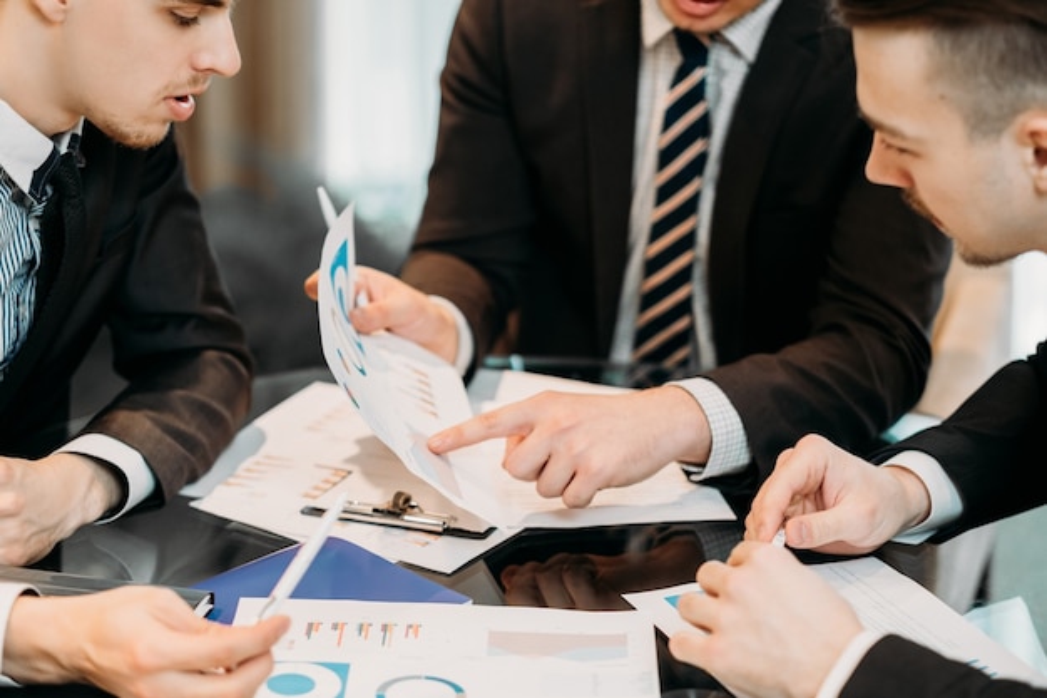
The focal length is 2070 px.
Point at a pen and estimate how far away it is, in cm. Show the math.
Location: (301, 561)
Edges: (261, 620), (347, 494)
Apparent size = sqrt((347 - 261)^2 + (620 - 494)^2) = 153 px
Real size ≈ 10.0 cm
Distance from the camera = focal length * real size / apparent size = 2070 * 10.0 / 153 = 135.3 cm
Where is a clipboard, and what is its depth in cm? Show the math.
Location: (410, 518)
Edges: (301, 508), (494, 528)
Apparent size = sqrt((494 - 301)^2 + (528 - 508)^2) = 194 px
Real size ≈ 15.5 cm
Distance from the camera = focal length * real size / apparent size = 2070 * 15.5 / 194 = 165.4 cm
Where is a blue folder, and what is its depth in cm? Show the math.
Location: (326, 578)
Edges: (193, 585), (464, 595)
Apparent size = sqrt((464 - 193)^2 + (595 - 585)^2) = 271 px
Real size ≈ 20.3 cm
Distance from the camera = focal length * real size / apparent size = 2070 * 20.3 / 271 = 155.1 cm
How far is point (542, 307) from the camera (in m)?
2.330
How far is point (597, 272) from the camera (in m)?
2.192
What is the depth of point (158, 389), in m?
1.815
